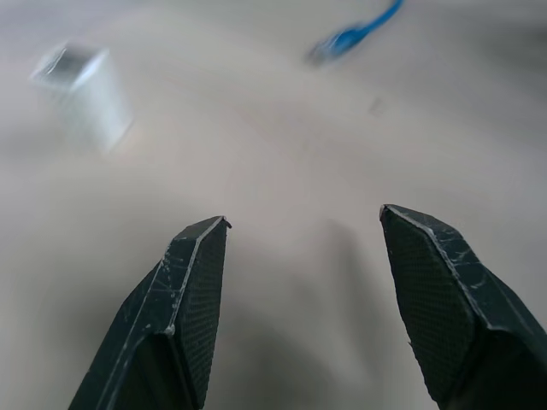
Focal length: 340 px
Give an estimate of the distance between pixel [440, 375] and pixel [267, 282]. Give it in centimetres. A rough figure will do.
Going straight from pixel [440, 375] to pixel [267, 282] covers 5 cm.
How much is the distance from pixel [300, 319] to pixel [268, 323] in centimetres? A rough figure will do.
From pixel [300, 319] to pixel [268, 323] it is 1 cm.
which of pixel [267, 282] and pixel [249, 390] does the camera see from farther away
Of pixel [267, 282] and pixel [249, 390], the more distant from the viewpoint is pixel [267, 282].
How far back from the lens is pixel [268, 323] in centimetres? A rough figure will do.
Pixel [268, 323] is at a depth of 9 cm.
